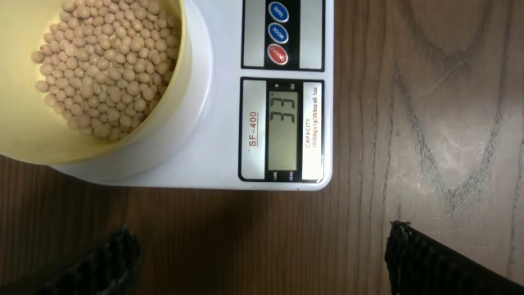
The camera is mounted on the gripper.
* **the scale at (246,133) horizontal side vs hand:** Left
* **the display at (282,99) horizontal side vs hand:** Right
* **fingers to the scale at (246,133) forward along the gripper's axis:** 90 mm
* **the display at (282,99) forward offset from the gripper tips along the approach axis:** 102 mm
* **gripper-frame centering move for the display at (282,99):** 13 mm right / 23 mm up
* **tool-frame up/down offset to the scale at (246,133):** 4 mm up
